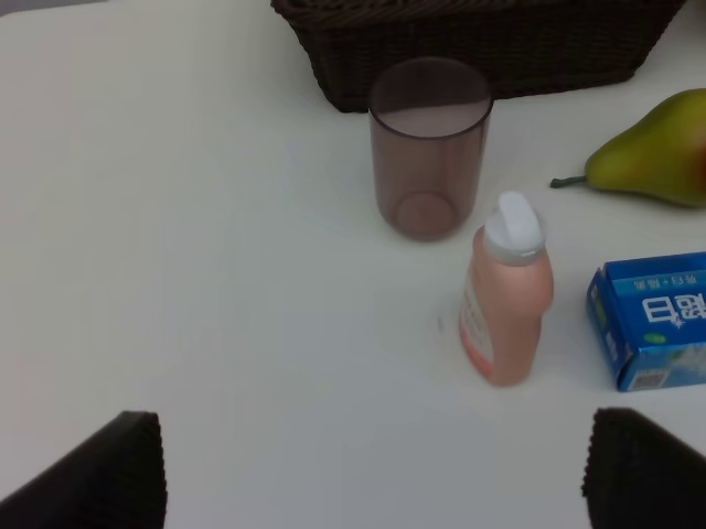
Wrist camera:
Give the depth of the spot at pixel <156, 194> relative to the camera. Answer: ~384 mm
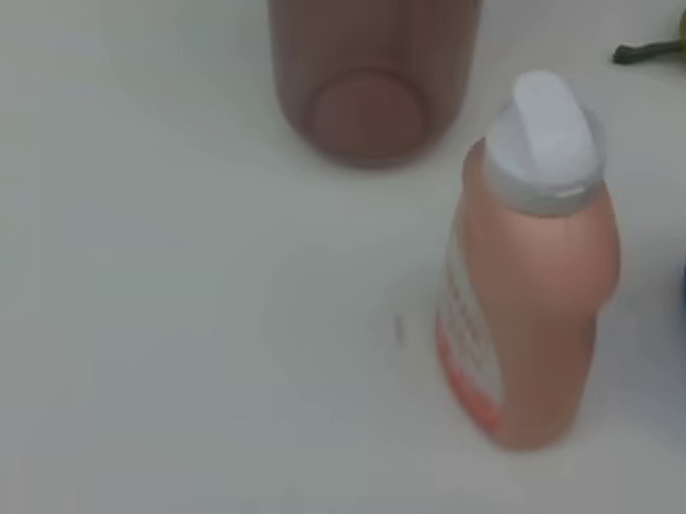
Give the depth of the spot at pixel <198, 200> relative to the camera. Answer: ~352 mm
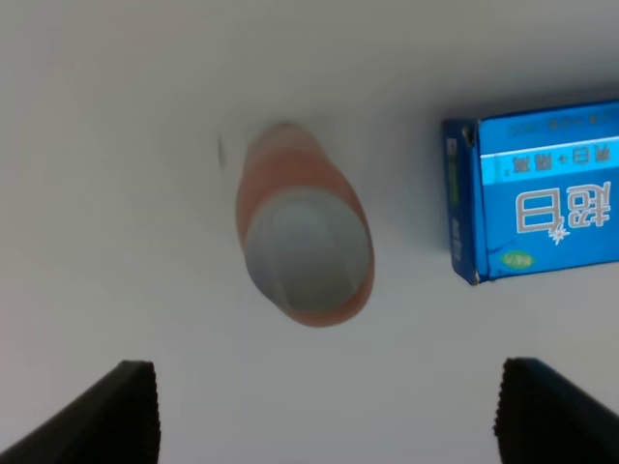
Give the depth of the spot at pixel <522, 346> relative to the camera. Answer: ~268 mm
